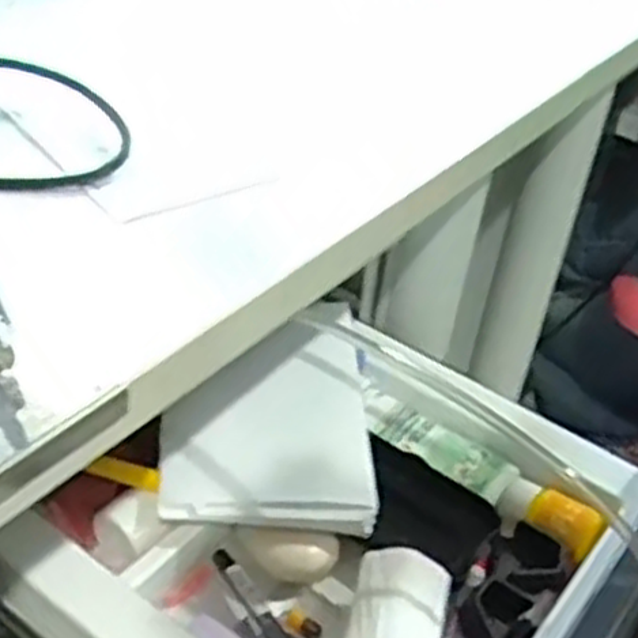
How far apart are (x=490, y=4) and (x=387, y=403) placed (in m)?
0.34

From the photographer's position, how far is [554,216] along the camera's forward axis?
77.6 centimetres

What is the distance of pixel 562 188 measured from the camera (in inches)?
29.64

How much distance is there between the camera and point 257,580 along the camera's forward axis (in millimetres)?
473

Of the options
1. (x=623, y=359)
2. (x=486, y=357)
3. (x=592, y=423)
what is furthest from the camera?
(x=592, y=423)

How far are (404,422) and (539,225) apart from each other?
29.6cm

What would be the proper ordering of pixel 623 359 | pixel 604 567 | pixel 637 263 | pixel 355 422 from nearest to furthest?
pixel 604 567 < pixel 355 422 < pixel 637 263 < pixel 623 359

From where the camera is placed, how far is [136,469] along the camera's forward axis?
1.563ft

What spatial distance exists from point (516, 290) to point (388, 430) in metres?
0.33

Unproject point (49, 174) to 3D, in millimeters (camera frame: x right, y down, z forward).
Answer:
(-124, -67, 444)

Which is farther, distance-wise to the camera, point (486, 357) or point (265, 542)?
point (486, 357)

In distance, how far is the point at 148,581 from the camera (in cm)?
46.1

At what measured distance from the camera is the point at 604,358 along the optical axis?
1189mm

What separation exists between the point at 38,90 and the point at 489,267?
0.44 metres

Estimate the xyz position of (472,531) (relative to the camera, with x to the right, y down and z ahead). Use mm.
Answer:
(78, 108, 499)

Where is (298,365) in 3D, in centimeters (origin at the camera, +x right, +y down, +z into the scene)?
(-1.1, 2.5, 52.9)

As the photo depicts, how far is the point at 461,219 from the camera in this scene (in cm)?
59.9

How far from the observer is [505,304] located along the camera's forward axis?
845 millimetres

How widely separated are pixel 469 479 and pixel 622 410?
2.745ft

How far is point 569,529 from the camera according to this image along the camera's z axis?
1.683ft

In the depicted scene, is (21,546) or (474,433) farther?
(474,433)

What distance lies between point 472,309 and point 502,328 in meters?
0.04
